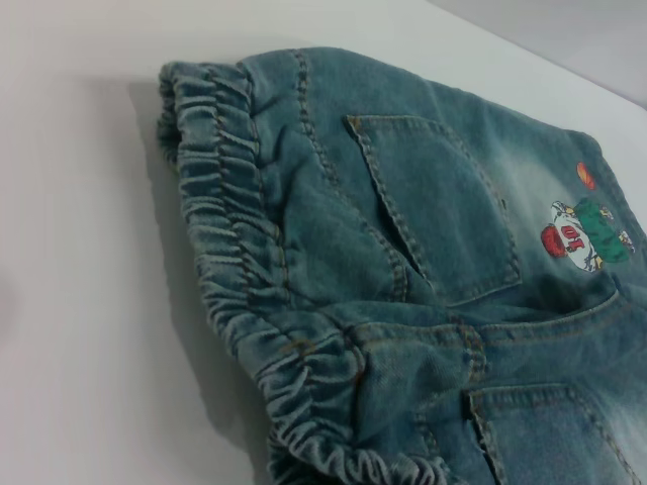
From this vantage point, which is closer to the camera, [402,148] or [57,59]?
[57,59]

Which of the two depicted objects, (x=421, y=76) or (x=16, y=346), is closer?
(x=16, y=346)

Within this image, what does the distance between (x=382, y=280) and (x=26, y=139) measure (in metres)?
0.174

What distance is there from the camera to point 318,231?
0.304 m

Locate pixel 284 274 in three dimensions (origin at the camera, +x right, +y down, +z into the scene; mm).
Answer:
(-14, 13, 283)

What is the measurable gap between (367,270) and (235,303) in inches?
3.10

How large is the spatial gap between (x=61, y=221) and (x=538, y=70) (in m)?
0.561

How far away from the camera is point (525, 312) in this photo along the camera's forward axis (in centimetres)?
39.6

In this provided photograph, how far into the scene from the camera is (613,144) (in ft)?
2.411

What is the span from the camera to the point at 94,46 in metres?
0.294

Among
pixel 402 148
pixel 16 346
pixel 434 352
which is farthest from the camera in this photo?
pixel 402 148

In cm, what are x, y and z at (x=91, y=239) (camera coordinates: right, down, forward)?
(-9.1, -0.3, 25.1)

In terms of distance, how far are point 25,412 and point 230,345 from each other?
0.077 metres

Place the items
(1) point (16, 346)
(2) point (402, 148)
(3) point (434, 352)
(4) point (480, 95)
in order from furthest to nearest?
(4) point (480, 95), (2) point (402, 148), (3) point (434, 352), (1) point (16, 346)

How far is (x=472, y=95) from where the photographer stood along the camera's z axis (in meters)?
0.518

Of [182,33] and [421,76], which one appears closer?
[182,33]

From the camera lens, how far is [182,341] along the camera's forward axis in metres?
0.257

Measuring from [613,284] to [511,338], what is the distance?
140 mm

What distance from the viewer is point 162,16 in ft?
1.091

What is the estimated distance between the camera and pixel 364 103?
40.1 cm

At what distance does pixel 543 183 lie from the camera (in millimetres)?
555

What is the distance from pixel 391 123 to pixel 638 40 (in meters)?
0.431

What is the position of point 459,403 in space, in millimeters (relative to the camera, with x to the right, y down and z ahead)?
(74, 81, 319)
